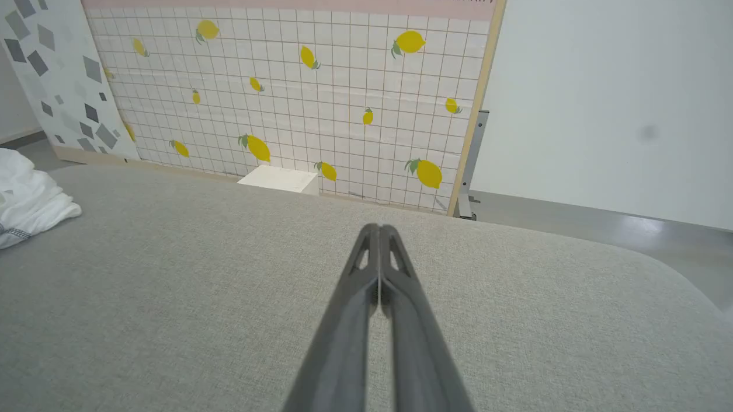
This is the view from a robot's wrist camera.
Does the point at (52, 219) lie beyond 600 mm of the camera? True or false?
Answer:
false
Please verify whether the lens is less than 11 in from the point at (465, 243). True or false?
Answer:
false
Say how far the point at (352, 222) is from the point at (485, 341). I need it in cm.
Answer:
Somewhere around 20.9 cm.
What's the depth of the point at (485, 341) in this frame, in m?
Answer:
The camera is 0.249 m from the point at (485, 341).
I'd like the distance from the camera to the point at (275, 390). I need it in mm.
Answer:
I'd estimate 204 mm.
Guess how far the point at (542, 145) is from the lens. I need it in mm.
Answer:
I'd estimate 934 mm.
